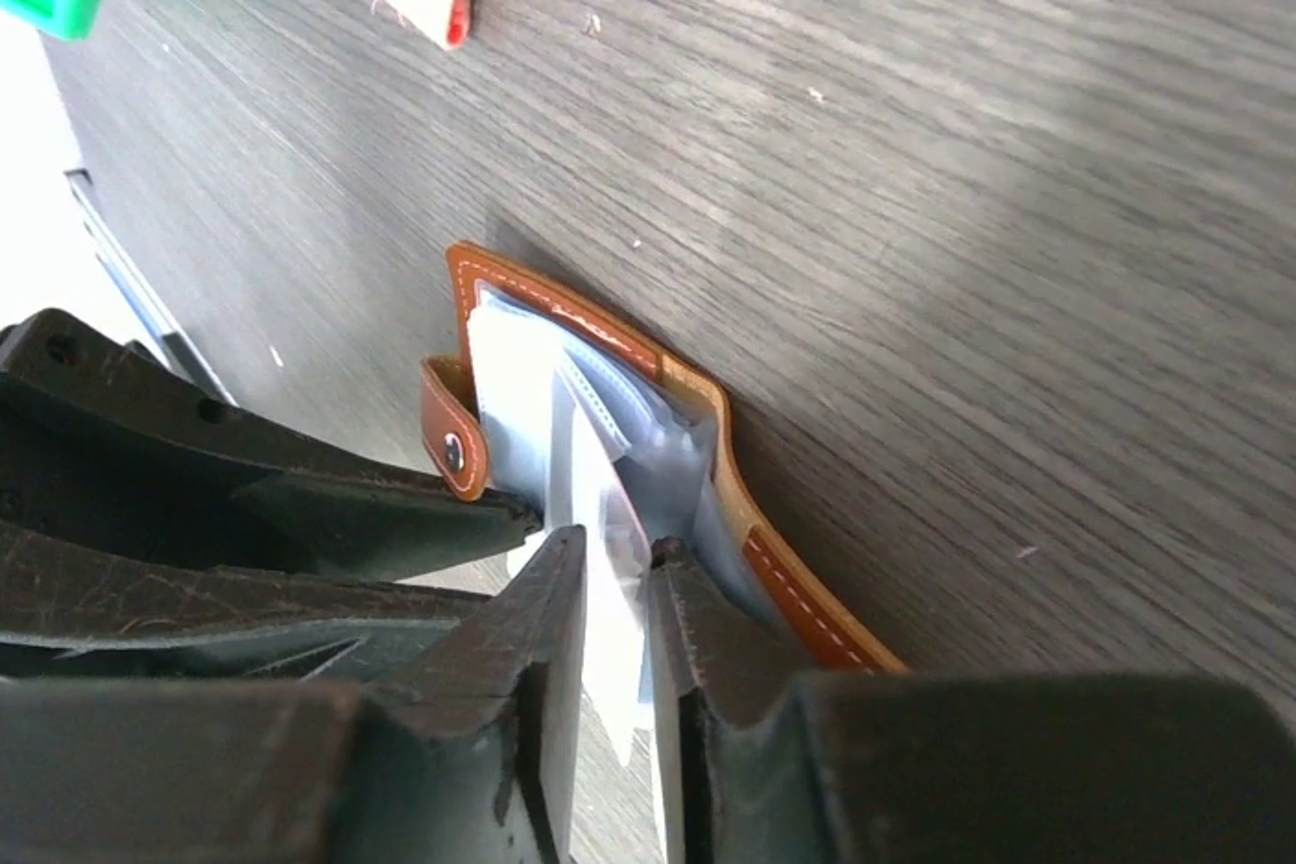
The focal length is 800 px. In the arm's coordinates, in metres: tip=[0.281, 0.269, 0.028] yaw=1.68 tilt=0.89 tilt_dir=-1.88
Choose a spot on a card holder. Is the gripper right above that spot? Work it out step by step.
Card holder: at (844, 645)
Spot straight below the gripper: (615, 549)
Error right in the image ≈ 0.046 m
Error up in the image ≈ 0.005 m, after correcting for the viewing angle (in raw pixels, the point is below the landing spot)
Image right, in the arm's axes = (cos(yaw), sin(yaw)) = (cos(1.68), sin(1.68)) = (-0.109, 0.994)
Image up, in the arm's axes = (-sin(yaw), cos(yaw)) = (-0.994, -0.109)
Move = error right × image right + error up × image up = 0.046 × (-0.109, 0.994) + 0.005 × (-0.994, -0.109) = (-0.010, 0.045) m
Goal = tip + move = (0.281, 0.269) + (-0.010, 0.045) = (0.271, 0.314) m
Length of the move = √((-0.010)² + 0.045²) = 0.046 m
Lined up (within 0.02 m)? 0.046 ≥ 0.02, so no
